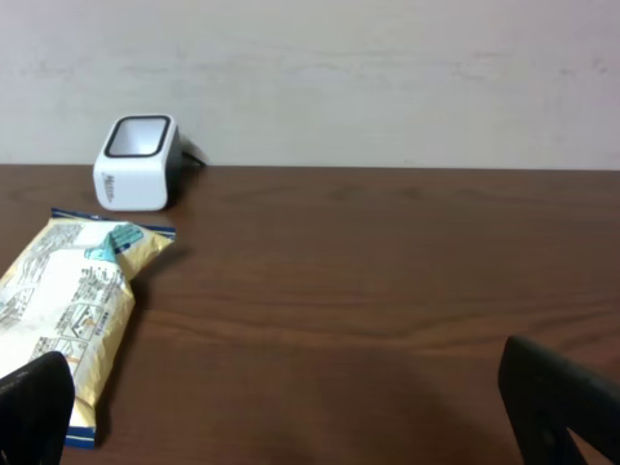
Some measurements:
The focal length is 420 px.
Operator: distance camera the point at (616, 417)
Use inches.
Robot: I'd estimate 2.6in.
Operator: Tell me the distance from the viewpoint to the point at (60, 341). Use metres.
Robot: The depth is 0.264m.
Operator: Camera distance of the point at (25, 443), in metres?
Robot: Close to 0.075m.
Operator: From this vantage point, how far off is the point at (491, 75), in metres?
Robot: The camera is 0.539m from the point at (491, 75).
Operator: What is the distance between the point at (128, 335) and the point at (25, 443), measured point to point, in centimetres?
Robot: Straight line: 26.8cm.
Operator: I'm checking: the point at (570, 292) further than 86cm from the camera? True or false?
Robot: false
